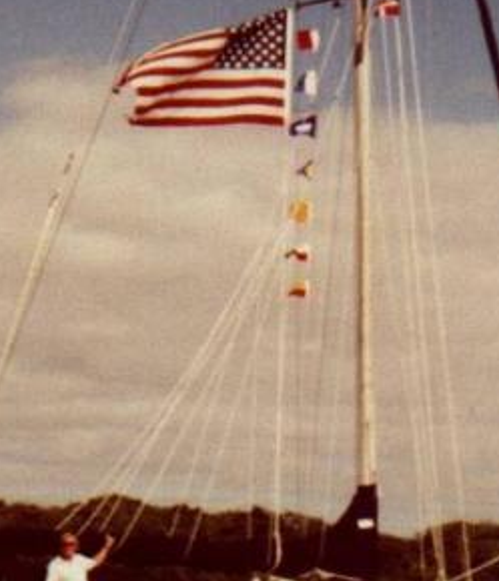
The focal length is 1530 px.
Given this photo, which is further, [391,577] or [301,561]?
[391,577]

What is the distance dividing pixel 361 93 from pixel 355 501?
27.8 feet

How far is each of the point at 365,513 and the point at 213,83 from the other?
926 centimetres

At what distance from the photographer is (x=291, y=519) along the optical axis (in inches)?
1278

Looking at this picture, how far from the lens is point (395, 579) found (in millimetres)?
79201

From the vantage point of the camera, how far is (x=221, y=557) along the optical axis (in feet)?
101

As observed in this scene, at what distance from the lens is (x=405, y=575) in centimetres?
8030

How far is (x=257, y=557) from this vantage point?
30737 millimetres

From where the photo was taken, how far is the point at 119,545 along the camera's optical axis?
101 feet

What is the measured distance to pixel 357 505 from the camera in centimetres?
3112

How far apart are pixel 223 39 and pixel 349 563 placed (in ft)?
35.8

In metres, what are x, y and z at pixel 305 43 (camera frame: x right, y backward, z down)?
(1.19, -32.18, -5.24)

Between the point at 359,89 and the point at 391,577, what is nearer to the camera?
the point at 359,89

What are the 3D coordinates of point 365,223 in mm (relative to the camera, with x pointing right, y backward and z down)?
(2390, -31323, -1381)

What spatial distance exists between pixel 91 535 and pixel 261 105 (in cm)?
924

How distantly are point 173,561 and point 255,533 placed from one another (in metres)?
1.73

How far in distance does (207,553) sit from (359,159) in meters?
8.60

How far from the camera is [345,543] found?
31083mm

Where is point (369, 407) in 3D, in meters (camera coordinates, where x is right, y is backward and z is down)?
(2.44, -31.05, 2.37)

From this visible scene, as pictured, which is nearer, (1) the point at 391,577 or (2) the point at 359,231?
(2) the point at 359,231

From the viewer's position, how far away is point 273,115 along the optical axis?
3094 cm
